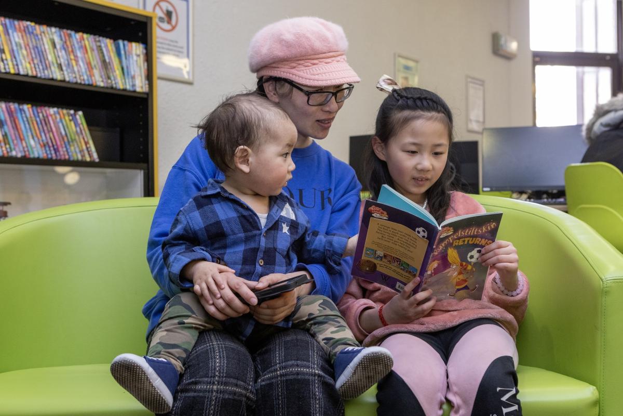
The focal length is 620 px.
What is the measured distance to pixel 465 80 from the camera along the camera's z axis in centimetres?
537

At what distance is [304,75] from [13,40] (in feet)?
4.82

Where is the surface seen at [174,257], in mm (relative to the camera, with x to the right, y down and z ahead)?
(-259, 94, 1176)

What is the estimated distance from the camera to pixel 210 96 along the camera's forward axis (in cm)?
332

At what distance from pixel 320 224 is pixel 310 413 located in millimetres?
517

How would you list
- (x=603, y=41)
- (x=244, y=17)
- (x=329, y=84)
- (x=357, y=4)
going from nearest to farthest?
(x=329, y=84)
(x=244, y=17)
(x=357, y=4)
(x=603, y=41)

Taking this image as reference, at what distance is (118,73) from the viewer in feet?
8.57

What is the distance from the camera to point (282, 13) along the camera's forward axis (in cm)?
371

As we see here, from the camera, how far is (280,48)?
148 centimetres

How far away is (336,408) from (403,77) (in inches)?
151

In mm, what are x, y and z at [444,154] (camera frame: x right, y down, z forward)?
(330, -132, 1541)

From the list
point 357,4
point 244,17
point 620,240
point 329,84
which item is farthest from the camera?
point 357,4

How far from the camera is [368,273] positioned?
1292 millimetres

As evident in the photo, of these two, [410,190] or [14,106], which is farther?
[14,106]

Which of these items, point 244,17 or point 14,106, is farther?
point 244,17

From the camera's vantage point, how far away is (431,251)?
3.79 ft

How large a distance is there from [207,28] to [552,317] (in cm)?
251

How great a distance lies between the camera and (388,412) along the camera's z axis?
1.12 metres

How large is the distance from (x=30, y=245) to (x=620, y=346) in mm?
1276

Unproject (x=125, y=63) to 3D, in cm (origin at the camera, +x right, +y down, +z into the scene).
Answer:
(-79, -61, 263)

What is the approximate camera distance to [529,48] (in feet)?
20.4

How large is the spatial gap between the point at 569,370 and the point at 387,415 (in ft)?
1.42

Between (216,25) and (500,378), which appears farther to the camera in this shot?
(216,25)
